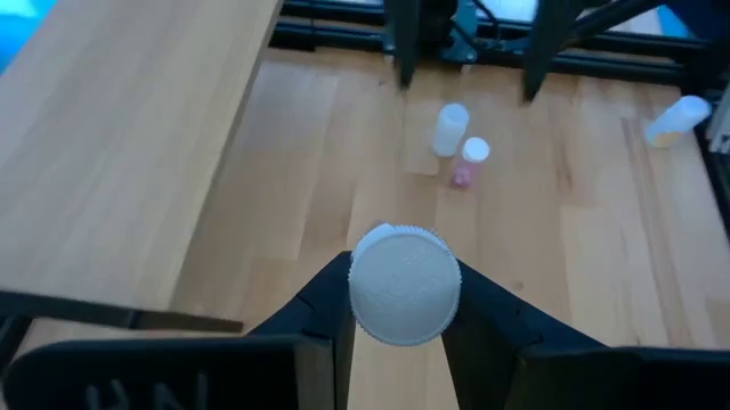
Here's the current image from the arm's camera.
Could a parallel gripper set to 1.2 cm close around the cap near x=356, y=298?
No
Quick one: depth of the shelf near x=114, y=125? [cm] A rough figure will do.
28
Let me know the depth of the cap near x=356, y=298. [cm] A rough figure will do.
8
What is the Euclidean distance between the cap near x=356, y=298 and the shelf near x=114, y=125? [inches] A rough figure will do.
11
